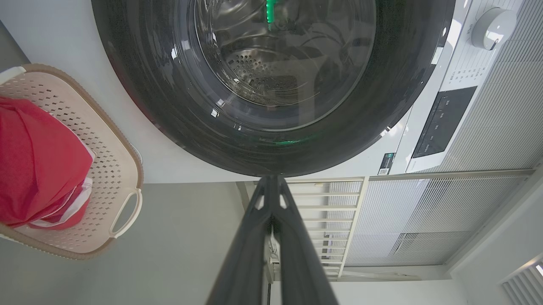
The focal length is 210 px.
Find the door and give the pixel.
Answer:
(272, 140)

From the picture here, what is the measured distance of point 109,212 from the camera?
1.450 ft

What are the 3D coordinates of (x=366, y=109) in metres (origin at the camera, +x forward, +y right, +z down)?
(0.357, 0.165, -0.093)

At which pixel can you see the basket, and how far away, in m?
(123, 169), 0.448 m

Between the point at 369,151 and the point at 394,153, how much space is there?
0.05 meters

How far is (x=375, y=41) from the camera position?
0.31 m

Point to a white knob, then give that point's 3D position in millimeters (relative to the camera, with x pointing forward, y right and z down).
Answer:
(492, 28), at (282, 330, -201)

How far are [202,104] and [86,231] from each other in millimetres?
354

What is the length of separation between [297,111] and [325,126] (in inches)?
2.52

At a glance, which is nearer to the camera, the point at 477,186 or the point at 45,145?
the point at 45,145

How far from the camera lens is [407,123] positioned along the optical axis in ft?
1.20

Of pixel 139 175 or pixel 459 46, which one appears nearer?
pixel 459 46

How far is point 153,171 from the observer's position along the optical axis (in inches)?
18.93

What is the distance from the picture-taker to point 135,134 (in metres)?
0.43

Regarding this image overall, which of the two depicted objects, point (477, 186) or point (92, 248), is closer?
point (92, 248)

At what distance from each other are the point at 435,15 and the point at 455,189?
6.225 ft

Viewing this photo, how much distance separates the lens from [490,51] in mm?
299

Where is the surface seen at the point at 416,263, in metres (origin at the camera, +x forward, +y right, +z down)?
(2.180, 1.575, 1.106)

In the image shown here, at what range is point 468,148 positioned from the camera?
4.596 feet

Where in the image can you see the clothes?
(38, 165)

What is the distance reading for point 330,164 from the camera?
1.343 feet
